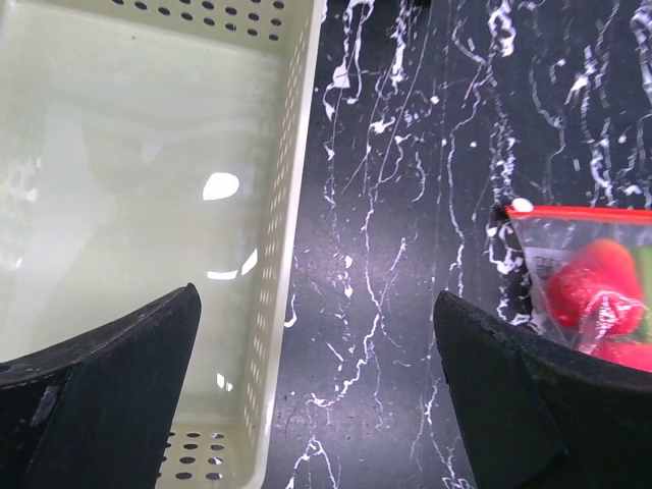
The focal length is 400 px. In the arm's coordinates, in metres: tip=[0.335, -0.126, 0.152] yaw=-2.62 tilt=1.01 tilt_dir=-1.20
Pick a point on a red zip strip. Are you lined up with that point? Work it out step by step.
Red zip strip: at (635, 216)
Spot straight below the gripper: (290, 297)
Offset right in the picture ≈ 0.301 m
Offset up in the picture ≈ 0.067 m
Picture right, in the arm's axes = (cos(yaw), sin(yaw)) = (cos(-2.62), sin(-2.62)) = (-0.867, -0.498)
Picture up, in the arm's axes = (-sin(yaw), cos(yaw)) = (0.498, -0.867)
Move = offset right · picture right + offset up · picture up = 0.301 · (-0.867, -0.498) + 0.067 · (0.498, -0.867) = (-0.228, -0.208) m
Target = tip + move = (0.335, -0.126) + (-0.228, -0.208) = (0.107, -0.334) m
Distance to move = √((-0.228)² + (-0.208)²) = 0.309 m
Lined up (within 0.02 m)? 0.309 ≥ 0.02, so no
